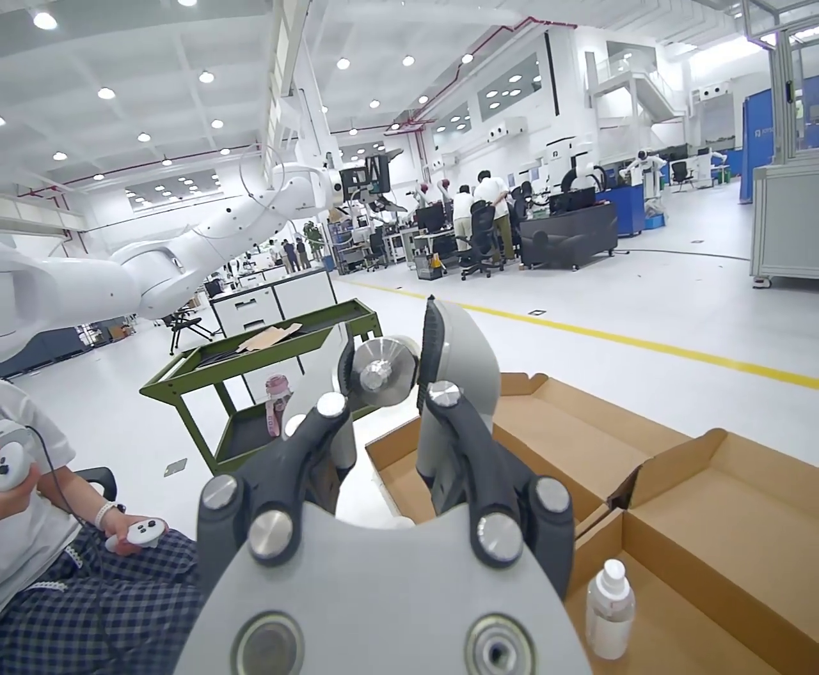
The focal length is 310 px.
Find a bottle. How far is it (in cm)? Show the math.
Pixel: (610, 608)
Edge pixels: (585, 608), (635, 610)
Size in pixels = √((635 - 585)² + (610 - 608)²) = 50 px
True size ≈ 4.1 cm
Distance from the camera = focal length · true size / size in pixels = 310 · 4.1 / 50 = 25.4 cm
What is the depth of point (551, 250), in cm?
392.1
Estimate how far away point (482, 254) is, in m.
4.735
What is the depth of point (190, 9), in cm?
297.4
